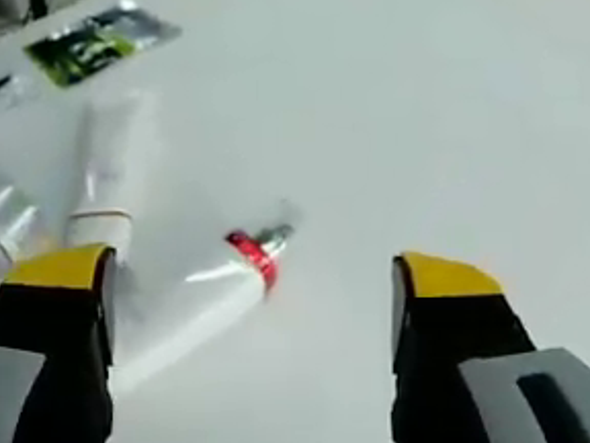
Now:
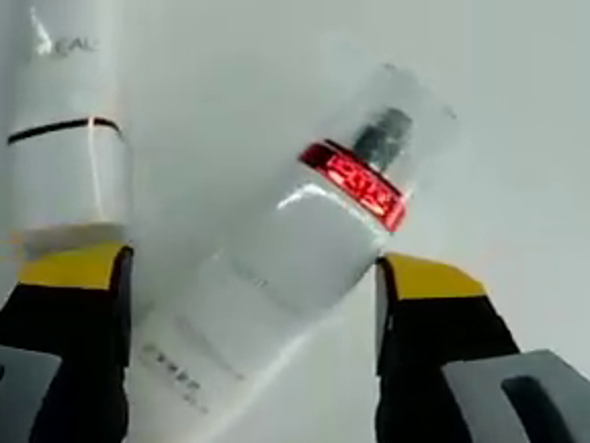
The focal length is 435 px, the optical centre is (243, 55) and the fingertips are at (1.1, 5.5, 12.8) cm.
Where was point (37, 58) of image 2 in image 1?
[91, 196]
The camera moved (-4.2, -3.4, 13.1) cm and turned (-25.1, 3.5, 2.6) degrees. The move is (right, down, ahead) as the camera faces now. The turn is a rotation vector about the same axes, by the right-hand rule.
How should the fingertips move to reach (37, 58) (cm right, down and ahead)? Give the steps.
Match in image 1: (91, 196)
Lens distortion: too large to triangulate
Depth ≈ 14.9 cm
Right of the camera ≈ -7.6 cm
Down from the camera ≈ 0.1 cm
From the fingertips = (right, down, depth) − fingertips = (-7.6, 0.1, 14.9) − (1.1, 5.5, 12.8) = (-8.7, -5.4, 2.1) cm
Between the fingers? no
